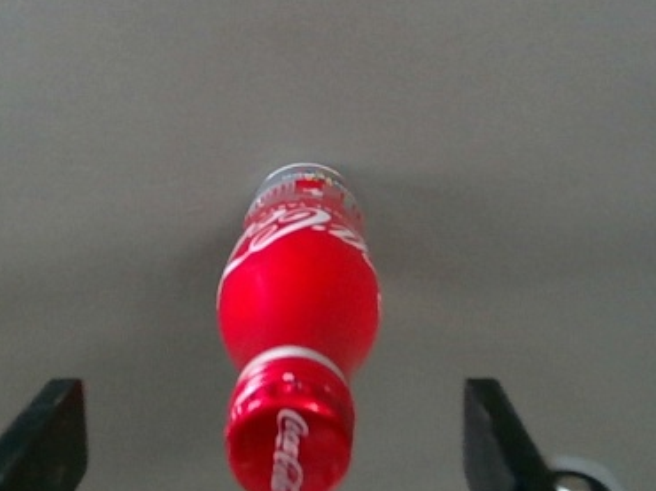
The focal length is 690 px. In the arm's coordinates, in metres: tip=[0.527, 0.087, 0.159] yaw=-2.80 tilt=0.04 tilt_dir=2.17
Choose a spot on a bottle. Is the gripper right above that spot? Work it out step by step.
Bottle: pixel (298, 311)
Spot straight below the gripper: (266, 395)
Gap right in the image ≈ 0.007 m
Gap up in the image ≈ 0.009 m
Image right, in the arm's axes = (cos(yaw), sin(yaw)) = (cos(-2.80), sin(-2.80)) = (-0.942, -0.335)
Image up, in the arm's axes = (-sin(yaw), cos(yaw)) = (0.335, -0.942)
Move = gap right * image right + gap up * image up = 0.007 * (-0.942, -0.335) + 0.009 * (0.335, -0.942) = (-0.004, -0.011) m
Target = tip + move = (0.527, 0.087) + (-0.004, -0.011) = (0.523, 0.076) m
Distance to move = sqrt((-0.004)^2 + (-0.011)^2) = 0.012 m
Lined up (within 0.02 m)? 0.012 < 0.02, so yes
